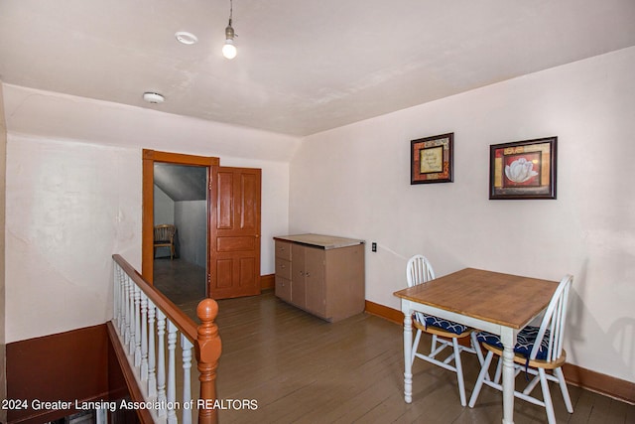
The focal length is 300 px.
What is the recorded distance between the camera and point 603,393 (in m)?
2.22

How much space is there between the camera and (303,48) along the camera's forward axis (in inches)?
82.6

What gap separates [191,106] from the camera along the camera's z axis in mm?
3377

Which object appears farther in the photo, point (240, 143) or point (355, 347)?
point (240, 143)

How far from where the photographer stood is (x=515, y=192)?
8.63 feet

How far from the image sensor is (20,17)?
174 cm

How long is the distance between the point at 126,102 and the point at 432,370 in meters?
4.05

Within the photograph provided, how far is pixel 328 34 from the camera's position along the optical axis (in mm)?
1923

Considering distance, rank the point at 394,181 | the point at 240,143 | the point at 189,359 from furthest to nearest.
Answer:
the point at 240,143, the point at 394,181, the point at 189,359

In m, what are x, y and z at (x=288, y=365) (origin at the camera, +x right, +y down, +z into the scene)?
(-0.26, 1.38, 2.68)

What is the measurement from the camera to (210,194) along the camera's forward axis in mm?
4559

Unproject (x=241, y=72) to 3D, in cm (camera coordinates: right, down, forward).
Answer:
(-63, -116, 250)

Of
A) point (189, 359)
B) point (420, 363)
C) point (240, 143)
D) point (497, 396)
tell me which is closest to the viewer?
point (189, 359)

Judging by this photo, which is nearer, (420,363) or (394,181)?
(420,363)

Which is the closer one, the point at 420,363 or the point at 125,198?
the point at 420,363

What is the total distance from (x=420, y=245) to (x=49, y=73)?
12.6 ft

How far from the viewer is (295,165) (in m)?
5.23

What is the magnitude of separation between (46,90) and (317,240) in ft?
10.6

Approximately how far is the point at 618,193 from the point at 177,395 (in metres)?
3.62

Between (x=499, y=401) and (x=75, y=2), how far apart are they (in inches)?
145

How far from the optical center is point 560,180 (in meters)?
2.43

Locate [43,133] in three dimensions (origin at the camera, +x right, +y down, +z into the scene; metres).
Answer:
(-2.99, -0.85, 3.26)

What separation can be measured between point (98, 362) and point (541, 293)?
4655 mm
